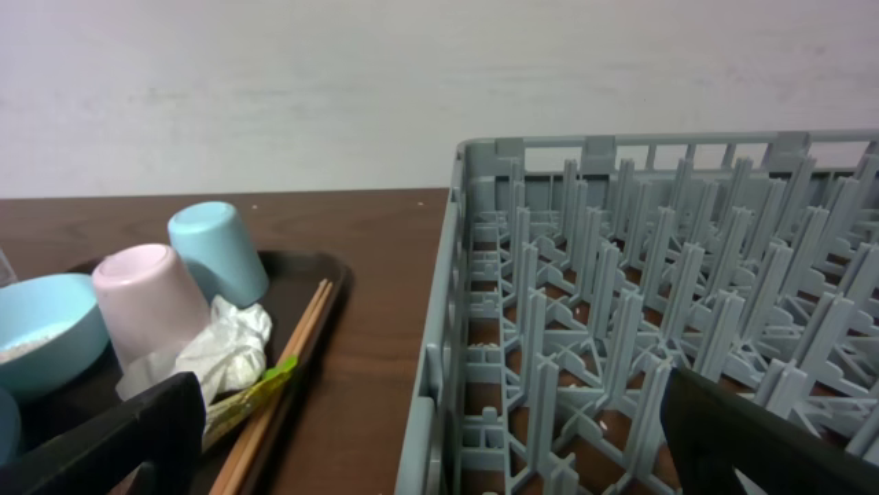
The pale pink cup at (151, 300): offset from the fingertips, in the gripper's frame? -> left 7.8 inches, down 3.6 inches and forward 7.5 inches
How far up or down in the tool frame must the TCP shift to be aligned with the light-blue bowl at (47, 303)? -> down 5.2 inches
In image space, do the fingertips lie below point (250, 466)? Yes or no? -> no
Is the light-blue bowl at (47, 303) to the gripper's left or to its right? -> left
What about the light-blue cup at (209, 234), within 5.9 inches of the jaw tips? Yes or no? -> no
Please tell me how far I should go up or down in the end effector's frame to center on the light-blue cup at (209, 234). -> down 2.9 inches
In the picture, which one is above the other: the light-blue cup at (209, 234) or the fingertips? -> the light-blue cup at (209, 234)
